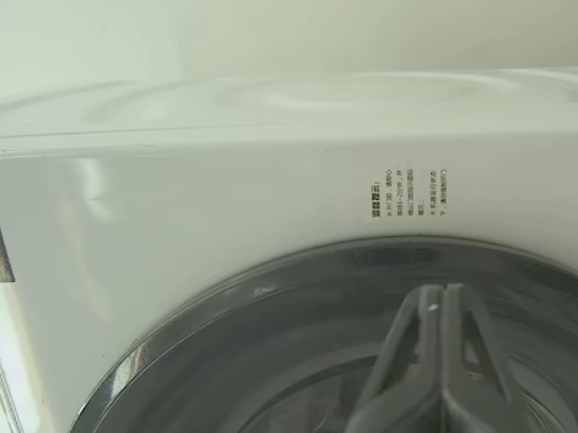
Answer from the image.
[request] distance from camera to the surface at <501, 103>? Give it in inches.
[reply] Approximately 17.6 inches.
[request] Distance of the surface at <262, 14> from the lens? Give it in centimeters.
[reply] 94.6 centimeters.
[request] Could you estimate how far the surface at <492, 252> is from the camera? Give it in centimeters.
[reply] Estimated at 35.1 centimeters.
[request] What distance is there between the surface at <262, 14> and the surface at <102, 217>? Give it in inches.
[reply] That's roughly 24.7 inches.
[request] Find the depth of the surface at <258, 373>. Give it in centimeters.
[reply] About 41.1 centimeters.
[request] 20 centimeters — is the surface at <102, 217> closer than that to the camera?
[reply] nope
